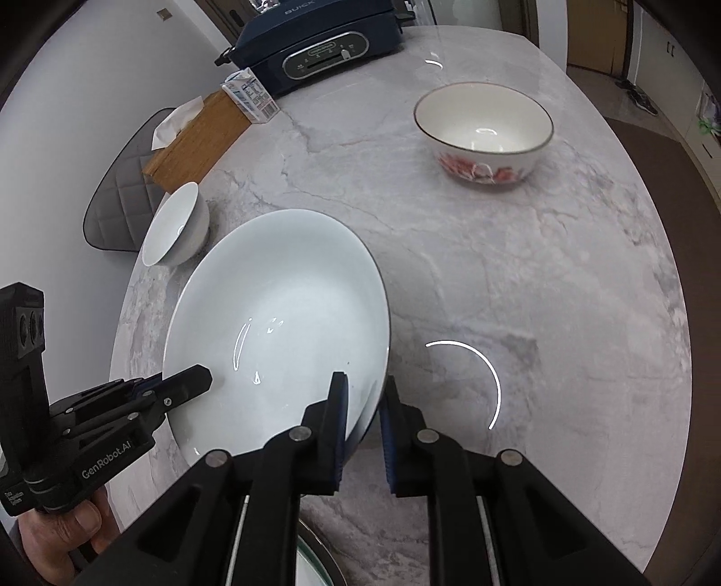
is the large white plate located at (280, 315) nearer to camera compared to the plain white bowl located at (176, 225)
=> yep
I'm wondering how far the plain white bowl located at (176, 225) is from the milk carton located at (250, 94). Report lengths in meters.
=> approx. 0.247 meters
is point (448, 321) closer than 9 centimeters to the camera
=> nope
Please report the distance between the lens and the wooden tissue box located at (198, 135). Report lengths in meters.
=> approx. 0.336 meters
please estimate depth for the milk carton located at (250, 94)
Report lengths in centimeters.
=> approx. 32.0 centimeters
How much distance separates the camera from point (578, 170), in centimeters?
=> approx. 18.3 centimeters
